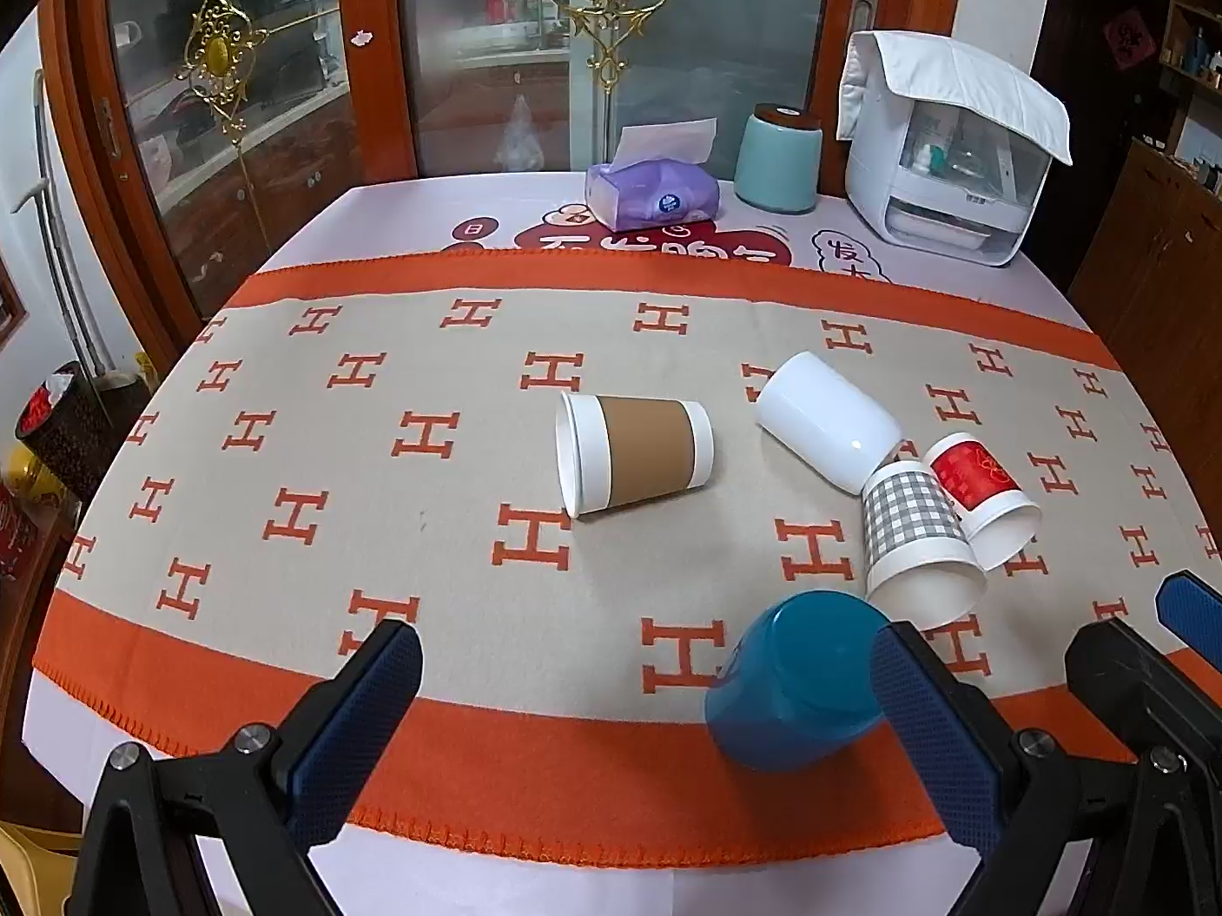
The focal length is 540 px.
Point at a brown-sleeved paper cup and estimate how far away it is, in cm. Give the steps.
Location: (620, 448)
Edges: (634, 398), (634, 502)
Size in pixels = 502 - 398 = 104 px
Real size ≈ 6.0 cm
Distance = focal length · real size / size in pixels = 540 · 6.0 / 104 = 31.2 cm
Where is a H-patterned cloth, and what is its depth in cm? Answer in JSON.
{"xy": [345, 460], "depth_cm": 34.6}
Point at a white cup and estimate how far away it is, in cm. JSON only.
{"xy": [813, 409], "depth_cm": 33.1}
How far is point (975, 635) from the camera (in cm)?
28.2
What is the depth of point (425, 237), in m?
0.556
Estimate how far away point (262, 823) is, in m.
0.046
